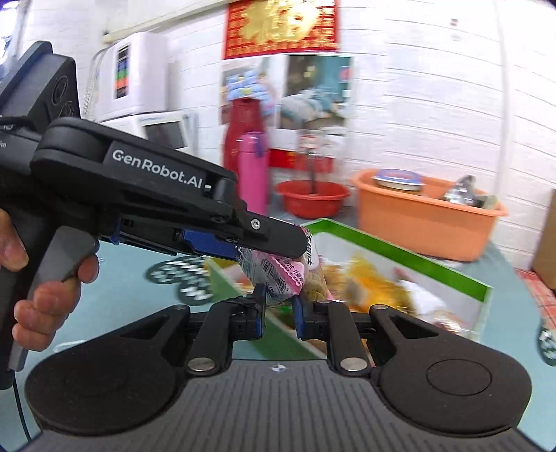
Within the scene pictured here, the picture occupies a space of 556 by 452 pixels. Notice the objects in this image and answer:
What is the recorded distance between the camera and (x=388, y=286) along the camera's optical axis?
24.5 centimetres

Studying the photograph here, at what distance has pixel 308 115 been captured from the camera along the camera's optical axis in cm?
63.7

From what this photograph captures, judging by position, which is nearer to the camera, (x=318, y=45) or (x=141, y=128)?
(x=318, y=45)

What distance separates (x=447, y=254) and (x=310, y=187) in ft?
1.204

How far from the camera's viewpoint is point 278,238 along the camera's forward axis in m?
0.126

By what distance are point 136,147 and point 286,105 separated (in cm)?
65.6

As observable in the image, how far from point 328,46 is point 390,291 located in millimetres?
623

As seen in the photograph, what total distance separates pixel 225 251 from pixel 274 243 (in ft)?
0.236

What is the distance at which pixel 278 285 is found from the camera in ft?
0.401

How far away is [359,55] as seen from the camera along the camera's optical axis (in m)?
0.543

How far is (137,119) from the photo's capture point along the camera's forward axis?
2.019ft

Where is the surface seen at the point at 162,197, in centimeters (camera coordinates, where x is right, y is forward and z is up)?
(-3.9, 8.0, 1.0)

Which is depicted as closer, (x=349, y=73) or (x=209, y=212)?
(x=209, y=212)

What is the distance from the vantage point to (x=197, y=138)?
32.37 inches

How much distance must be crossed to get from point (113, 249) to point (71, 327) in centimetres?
22.4

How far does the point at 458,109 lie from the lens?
1.613 ft

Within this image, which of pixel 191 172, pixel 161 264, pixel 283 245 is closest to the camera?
pixel 191 172

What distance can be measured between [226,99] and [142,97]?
0.266m

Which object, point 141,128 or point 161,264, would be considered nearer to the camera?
point 161,264

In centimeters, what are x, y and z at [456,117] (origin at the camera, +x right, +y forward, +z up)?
(44.4, 50.2, 27.6)

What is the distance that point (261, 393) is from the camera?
47 millimetres

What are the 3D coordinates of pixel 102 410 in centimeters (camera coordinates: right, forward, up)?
(-3.7, 3.3, -3.8)

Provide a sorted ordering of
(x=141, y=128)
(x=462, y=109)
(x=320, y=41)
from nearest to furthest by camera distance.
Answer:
(x=462, y=109), (x=320, y=41), (x=141, y=128)
